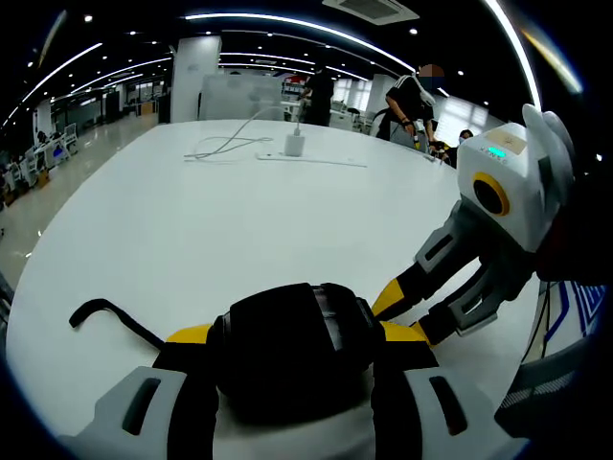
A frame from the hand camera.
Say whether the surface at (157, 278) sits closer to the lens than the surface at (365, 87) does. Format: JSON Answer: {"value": true}
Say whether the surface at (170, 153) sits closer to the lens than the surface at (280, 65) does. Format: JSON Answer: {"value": true}
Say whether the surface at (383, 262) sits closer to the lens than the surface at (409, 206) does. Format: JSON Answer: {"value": true}
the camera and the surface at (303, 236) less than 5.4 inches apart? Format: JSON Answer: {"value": false}
